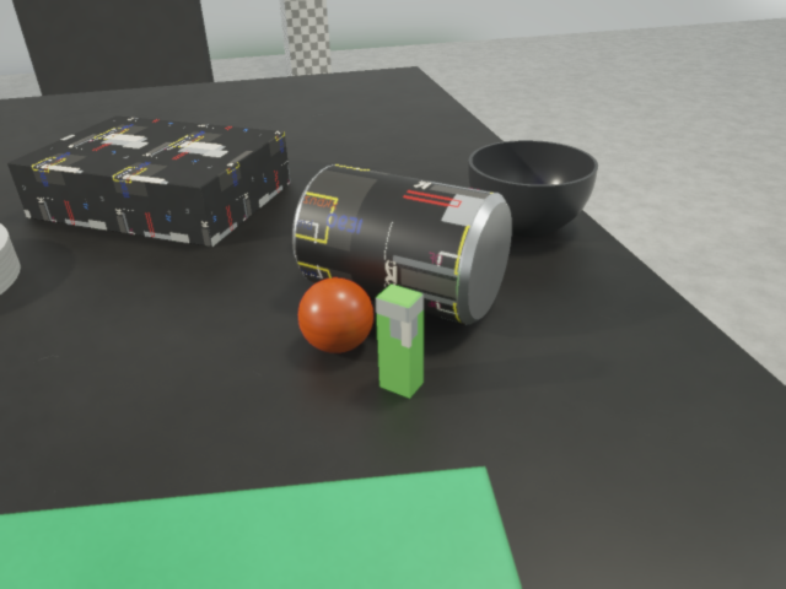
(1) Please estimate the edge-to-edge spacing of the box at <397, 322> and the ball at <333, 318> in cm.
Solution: 2
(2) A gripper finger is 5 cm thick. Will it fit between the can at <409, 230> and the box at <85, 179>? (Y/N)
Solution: Y
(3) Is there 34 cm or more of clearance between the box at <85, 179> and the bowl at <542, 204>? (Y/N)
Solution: N
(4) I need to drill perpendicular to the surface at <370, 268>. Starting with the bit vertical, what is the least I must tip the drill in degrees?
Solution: 89
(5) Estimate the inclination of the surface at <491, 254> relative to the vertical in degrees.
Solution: 0
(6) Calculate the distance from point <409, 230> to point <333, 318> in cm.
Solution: 6
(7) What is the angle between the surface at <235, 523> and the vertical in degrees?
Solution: 90
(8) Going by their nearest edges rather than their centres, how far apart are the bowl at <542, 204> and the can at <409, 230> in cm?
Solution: 5
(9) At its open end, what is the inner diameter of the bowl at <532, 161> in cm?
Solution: 8
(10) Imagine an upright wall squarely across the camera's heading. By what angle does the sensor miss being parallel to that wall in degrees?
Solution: 32
